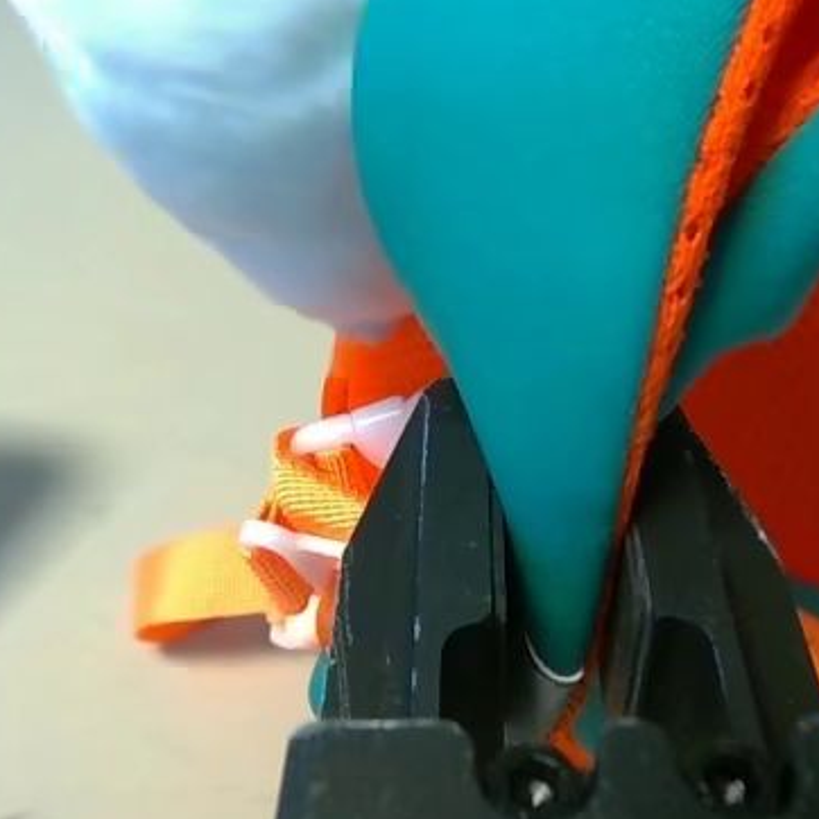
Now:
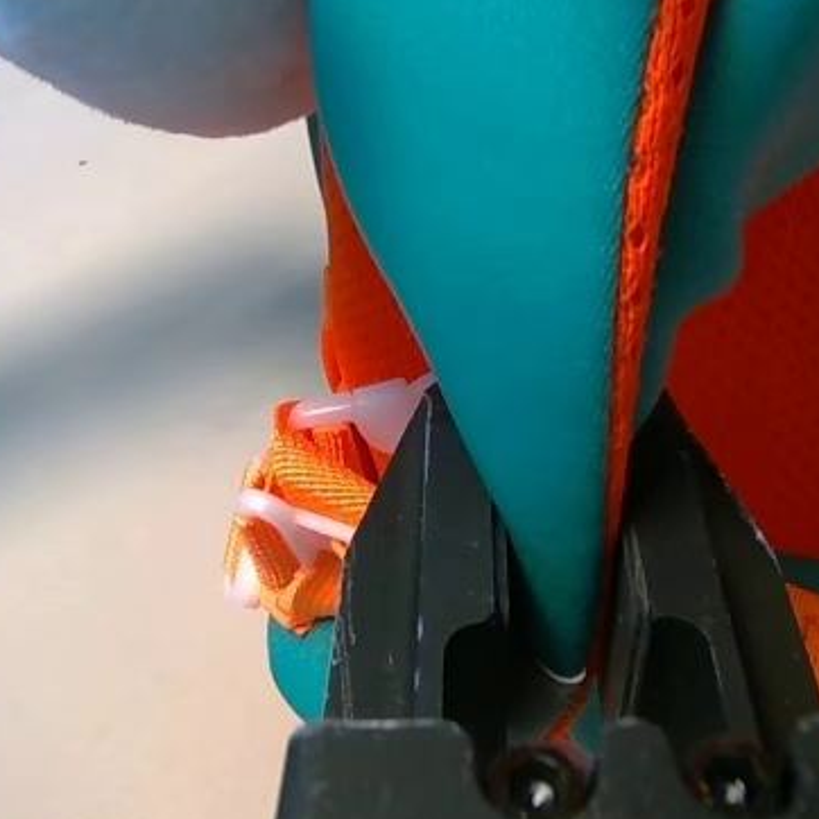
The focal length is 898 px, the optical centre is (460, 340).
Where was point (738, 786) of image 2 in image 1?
on the gripper
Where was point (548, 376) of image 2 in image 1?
moved
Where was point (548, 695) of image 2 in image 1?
moved
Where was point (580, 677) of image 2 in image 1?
moved
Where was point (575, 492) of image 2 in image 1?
moved
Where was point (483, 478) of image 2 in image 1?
on the gripper
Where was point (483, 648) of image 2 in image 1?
on the gripper
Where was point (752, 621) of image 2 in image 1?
on the gripper
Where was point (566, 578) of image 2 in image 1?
moved
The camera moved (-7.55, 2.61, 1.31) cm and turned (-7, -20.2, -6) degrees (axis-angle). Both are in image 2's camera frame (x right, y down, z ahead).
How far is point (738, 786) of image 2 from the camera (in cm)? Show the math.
Match in image 1: it moves with the camera, so can't triangulate
Depth by eye: about 6.8 cm
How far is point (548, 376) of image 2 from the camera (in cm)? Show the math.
Match in image 1: it moved, so can't triangulate
Depth by eye: about 8.4 cm
